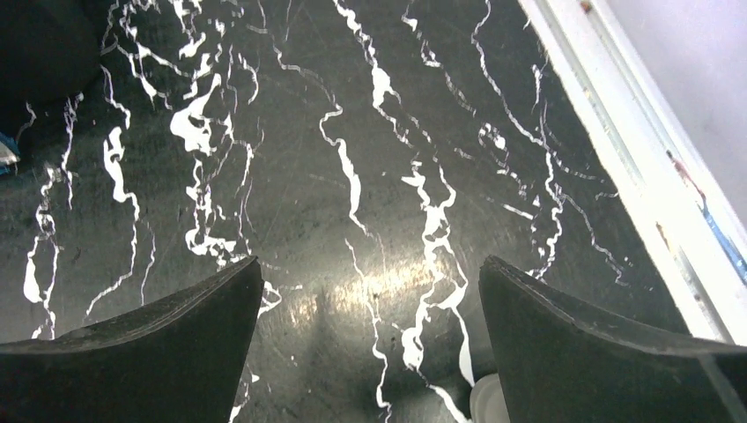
Determine if the end effector, advanced 4 cm along its pointing direction, would still be short of the white side rail @ (617,150). Answer yes or no.
Yes

which way to nudge the arm for the white side rail @ (617,150), left or right
Reply in plain English.
Easy: right.

